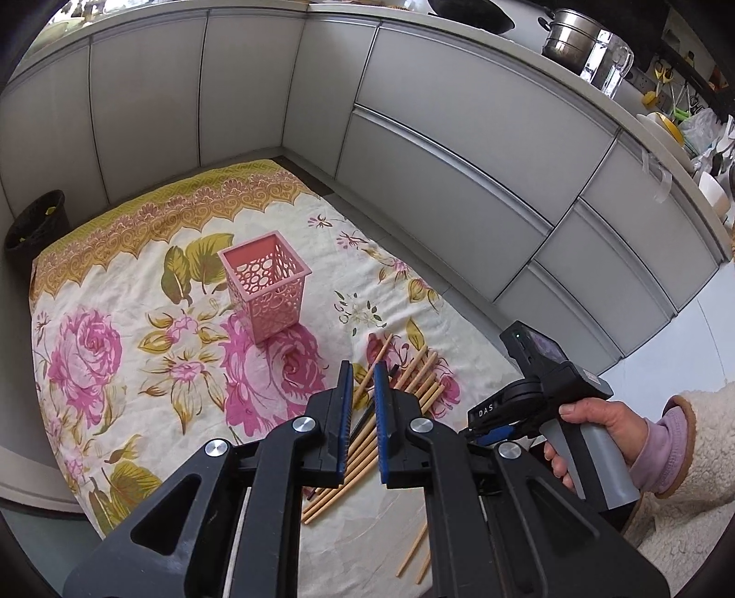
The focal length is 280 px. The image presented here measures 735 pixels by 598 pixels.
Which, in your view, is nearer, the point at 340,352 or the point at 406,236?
the point at 340,352

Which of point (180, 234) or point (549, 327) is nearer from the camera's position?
point (180, 234)

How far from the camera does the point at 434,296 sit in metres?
0.46

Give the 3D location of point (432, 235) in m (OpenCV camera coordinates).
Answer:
(0.205, -0.208, 0.869)

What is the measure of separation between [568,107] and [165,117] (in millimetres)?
1178

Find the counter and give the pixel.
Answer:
[643,134]

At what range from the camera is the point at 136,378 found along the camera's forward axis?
24.7cm

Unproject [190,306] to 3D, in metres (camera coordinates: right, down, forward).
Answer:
(-0.238, 0.008, 0.328)

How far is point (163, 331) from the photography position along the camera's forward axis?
294 mm

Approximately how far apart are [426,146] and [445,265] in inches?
15.11

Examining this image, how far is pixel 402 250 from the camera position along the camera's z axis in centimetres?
100.6

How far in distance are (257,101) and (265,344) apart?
104.9cm

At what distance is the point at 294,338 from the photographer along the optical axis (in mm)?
349

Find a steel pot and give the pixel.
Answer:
(567, 39)

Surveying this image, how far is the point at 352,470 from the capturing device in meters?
0.27

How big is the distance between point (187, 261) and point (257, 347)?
0.18 meters

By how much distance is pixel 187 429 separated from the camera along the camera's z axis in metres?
0.24

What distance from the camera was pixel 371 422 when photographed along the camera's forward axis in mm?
302

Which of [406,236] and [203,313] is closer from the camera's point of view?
[203,313]
